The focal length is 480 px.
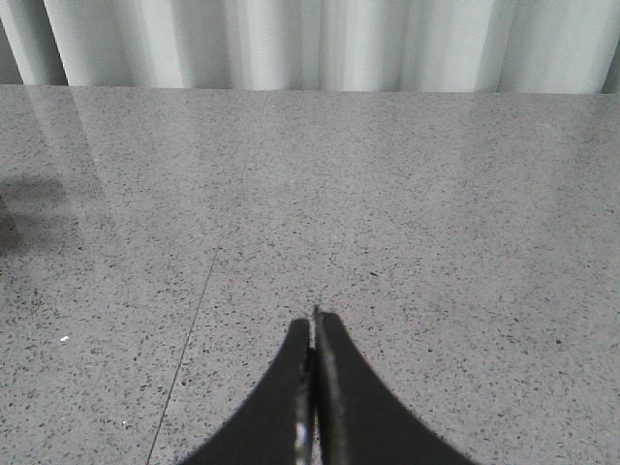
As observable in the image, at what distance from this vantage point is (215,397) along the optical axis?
0.276m

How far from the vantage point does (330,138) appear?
53.5cm

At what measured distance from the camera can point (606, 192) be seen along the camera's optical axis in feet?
1.456

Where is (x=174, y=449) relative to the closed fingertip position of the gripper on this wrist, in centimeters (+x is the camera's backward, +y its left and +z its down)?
(-13.6, 7.2, 8.8)

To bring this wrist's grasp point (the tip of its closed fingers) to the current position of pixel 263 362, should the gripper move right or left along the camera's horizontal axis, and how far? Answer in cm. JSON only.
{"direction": "left", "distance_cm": 3.0}

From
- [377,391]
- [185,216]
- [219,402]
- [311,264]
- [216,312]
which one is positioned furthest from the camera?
[185,216]

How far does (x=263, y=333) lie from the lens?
313mm

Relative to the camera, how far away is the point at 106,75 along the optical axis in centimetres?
67.0

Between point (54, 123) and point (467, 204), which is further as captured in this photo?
point (54, 123)

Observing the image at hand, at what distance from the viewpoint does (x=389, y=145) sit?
0.520m

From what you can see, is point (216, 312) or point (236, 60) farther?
point (236, 60)

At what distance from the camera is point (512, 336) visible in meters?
0.311

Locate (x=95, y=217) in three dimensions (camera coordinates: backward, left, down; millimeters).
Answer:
(-416, 183, -3)

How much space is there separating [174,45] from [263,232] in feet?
1.136

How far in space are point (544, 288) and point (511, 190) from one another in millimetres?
129

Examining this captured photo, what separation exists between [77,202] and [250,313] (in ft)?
0.704

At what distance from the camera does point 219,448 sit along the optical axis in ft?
0.213

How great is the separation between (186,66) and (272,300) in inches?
16.51

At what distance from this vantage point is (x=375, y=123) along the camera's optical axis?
564 mm

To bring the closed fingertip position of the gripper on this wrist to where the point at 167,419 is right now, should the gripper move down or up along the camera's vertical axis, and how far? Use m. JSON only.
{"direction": "down", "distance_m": 0.078}

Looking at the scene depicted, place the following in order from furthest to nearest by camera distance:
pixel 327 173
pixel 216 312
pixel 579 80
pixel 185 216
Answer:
pixel 579 80 > pixel 327 173 > pixel 185 216 > pixel 216 312

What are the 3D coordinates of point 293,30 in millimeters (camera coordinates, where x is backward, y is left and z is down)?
(-613, 18, -244)

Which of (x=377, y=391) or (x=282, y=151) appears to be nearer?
(x=377, y=391)

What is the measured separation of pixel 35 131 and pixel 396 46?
451 millimetres

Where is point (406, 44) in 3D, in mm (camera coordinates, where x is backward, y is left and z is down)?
(-631, -131, -233)

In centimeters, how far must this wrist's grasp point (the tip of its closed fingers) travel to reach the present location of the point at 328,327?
1.5

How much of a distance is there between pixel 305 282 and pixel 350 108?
1.028 ft
